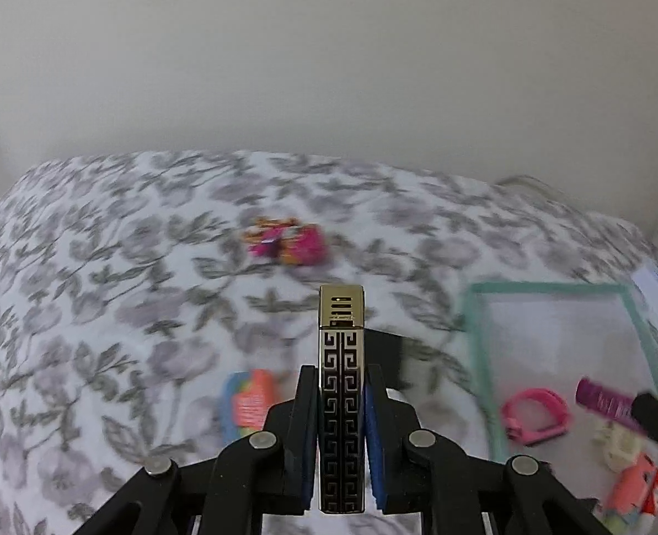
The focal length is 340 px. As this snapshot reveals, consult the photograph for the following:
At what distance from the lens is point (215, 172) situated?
458 millimetres

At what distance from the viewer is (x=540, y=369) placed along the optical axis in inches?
10.48

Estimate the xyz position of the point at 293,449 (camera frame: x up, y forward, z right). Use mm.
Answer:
(-43, 72, -9)

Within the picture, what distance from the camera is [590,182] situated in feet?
1.422

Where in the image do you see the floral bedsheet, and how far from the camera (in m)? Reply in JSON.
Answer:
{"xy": [62, 296], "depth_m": 0.315}

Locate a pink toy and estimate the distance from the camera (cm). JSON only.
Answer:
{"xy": [285, 241], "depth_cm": 33.4}

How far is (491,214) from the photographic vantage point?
1.340 ft

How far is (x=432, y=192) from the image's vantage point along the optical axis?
43.2cm

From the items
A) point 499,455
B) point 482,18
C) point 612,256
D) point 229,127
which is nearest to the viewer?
point 499,455

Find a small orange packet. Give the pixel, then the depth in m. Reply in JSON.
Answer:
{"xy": [252, 398], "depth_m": 0.235}

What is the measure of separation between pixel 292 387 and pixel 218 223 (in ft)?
0.730

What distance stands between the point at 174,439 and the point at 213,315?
12.2 centimetres

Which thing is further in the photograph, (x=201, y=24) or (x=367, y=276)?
(x=201, y=24)

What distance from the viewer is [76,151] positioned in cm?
55.0

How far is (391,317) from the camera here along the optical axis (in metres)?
0.308

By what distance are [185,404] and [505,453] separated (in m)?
0.268

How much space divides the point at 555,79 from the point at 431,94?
18.9cm

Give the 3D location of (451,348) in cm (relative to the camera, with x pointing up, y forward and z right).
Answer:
(-7.2, 28.7, 11.1)

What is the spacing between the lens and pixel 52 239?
1.243 ft

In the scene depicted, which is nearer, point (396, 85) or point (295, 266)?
point (295, 266)
